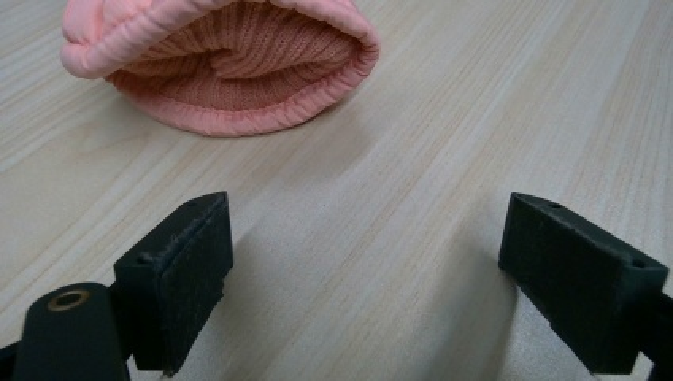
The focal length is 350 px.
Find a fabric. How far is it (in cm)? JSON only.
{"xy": [232, 67], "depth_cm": 10.5}
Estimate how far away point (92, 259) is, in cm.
10.2
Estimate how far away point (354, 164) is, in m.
0.119
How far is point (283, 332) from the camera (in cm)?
9.4
